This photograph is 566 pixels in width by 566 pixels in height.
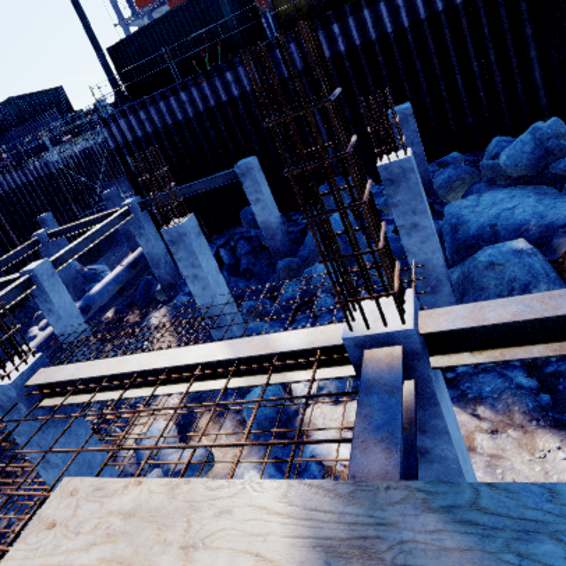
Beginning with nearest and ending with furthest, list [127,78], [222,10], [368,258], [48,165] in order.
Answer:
[368,258] → [222,10] → [127,78] → [48,165]

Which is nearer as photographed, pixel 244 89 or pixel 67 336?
pixel 67 336

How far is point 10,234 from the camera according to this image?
21.4 meters

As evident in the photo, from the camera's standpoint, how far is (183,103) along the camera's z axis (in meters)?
16.0

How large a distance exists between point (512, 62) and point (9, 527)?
57.7 feet

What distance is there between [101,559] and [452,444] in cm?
293

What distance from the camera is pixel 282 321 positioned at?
43.7ft

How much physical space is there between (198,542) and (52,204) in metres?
30.7

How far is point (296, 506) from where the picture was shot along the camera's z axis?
290 cm

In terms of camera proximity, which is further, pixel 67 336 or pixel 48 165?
pixel 48 165

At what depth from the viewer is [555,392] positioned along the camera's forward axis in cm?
775

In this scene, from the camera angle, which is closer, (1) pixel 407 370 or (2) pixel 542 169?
(1) pixel 407 370

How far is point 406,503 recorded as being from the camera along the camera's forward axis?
8.81 feet

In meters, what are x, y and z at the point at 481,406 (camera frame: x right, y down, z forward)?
(3.23, 1.94, 8.01)

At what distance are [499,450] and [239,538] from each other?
5.72 meters

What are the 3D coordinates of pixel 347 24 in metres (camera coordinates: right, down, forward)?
(2.05, -8.22, 13.28)

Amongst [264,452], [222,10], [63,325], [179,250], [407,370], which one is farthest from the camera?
[222,10]

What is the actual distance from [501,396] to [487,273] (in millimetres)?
2234

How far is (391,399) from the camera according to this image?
3416 millimetres

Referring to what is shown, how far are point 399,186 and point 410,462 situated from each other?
5799 mm

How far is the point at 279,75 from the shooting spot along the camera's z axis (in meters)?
14.6

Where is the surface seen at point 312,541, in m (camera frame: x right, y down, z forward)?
(0.15, 1.38, 2.69)

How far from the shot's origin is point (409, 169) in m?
7.97
